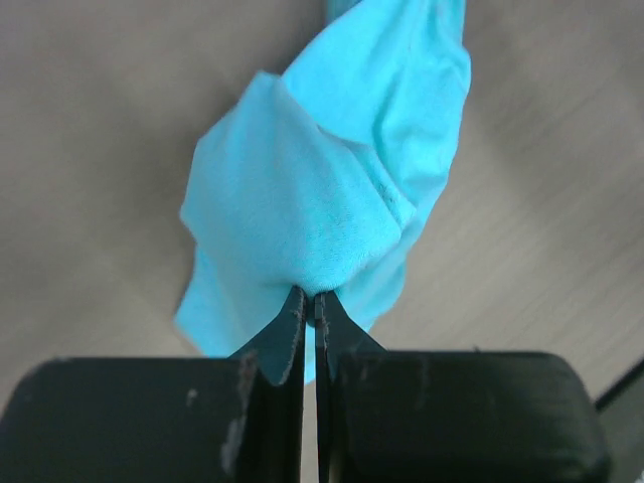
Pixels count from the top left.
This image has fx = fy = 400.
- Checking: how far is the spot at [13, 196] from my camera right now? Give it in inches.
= 10.4
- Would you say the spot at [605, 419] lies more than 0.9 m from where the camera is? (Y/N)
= N
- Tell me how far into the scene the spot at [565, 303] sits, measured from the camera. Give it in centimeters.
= 39.5
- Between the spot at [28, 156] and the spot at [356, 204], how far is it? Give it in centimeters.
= 24.9
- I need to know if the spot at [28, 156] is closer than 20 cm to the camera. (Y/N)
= N
